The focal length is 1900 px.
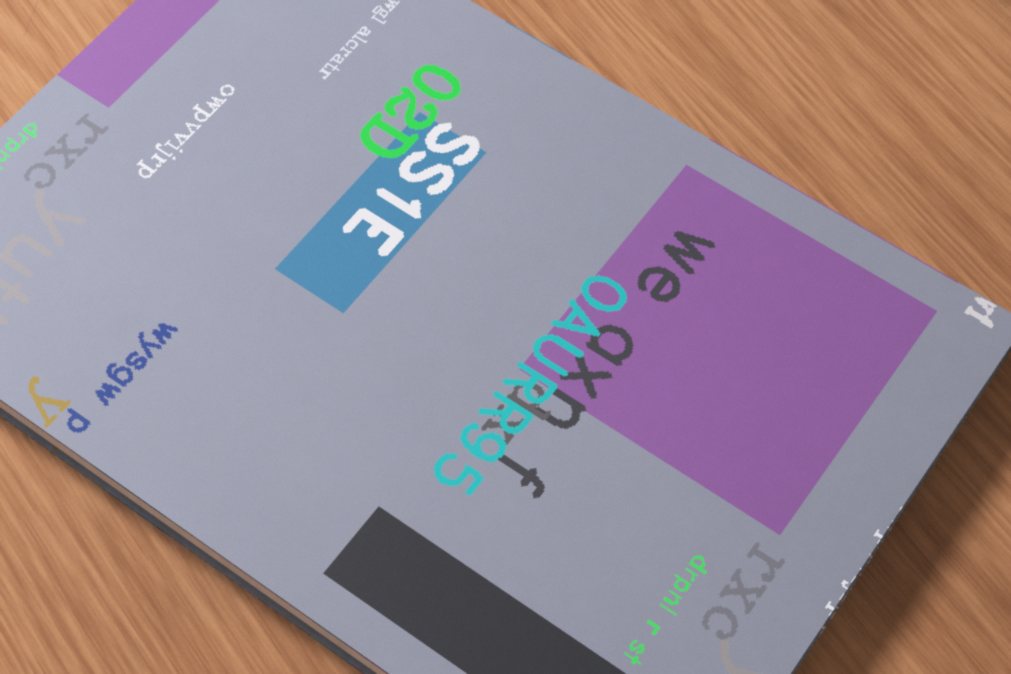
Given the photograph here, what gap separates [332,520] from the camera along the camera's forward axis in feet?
1.32

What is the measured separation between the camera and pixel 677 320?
42.9cm

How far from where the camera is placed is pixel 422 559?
0.40m

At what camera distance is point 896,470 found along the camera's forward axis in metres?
0.41

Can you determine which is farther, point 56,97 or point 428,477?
point 56,97

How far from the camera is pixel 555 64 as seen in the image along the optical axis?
464mm

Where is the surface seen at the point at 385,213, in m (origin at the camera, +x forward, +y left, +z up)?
(0.441, 0.028, 0.029)

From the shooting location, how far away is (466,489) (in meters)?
0.41

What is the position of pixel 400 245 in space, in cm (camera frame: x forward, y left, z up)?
(43.7, 2.4, 2.1)

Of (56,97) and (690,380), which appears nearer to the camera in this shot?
(690,380)

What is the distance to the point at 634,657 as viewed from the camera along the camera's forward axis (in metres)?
0.39

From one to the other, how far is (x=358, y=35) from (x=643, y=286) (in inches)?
3.86

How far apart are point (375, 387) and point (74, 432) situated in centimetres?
6.6

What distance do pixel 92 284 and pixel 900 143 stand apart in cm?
19.8

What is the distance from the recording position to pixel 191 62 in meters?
0.46

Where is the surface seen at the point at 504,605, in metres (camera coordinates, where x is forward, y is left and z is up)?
(0.394, 0.000, -0.056)

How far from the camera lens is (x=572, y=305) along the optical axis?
43.0 centimetres

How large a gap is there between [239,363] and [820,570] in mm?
134

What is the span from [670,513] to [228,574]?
0.10 metres

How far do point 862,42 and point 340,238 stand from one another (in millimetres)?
147
